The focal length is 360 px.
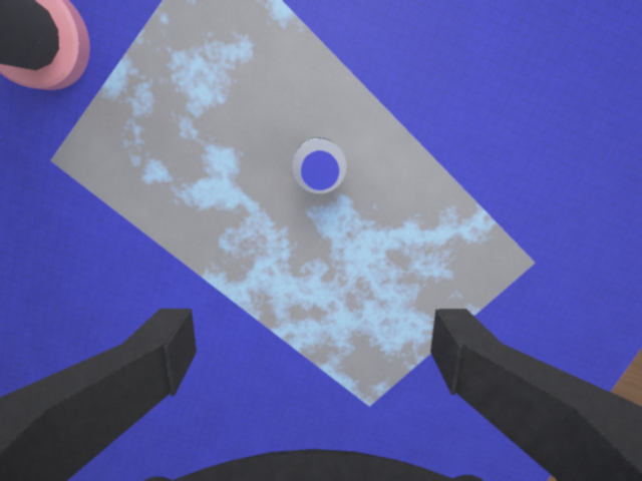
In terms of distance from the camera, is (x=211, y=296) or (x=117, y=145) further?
(x=211, y=296)

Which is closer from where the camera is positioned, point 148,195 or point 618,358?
point 148,195

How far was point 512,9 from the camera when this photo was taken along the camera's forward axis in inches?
13.48

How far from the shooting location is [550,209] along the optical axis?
1.317ft

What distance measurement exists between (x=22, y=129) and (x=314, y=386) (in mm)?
428

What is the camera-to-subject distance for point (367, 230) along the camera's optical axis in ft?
1.326

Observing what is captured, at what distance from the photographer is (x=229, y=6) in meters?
0.337

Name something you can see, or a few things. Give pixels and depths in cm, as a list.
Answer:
- bottle (319, 165): 28.0 cm

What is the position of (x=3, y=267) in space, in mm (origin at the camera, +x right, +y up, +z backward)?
(-356, -30, -408)

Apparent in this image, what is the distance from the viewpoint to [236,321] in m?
0.435

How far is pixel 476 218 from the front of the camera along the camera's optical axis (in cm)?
40.3

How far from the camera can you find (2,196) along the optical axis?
38.5cm

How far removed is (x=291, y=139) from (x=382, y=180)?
10.5 centimetres

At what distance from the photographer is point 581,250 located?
41.6 cm

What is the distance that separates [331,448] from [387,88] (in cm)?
45.7

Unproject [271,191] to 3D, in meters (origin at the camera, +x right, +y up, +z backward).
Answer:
(-0.053, 0.052, -0.389)

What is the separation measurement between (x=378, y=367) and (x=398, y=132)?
28.3 cm

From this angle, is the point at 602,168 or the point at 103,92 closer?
the point at 103,92
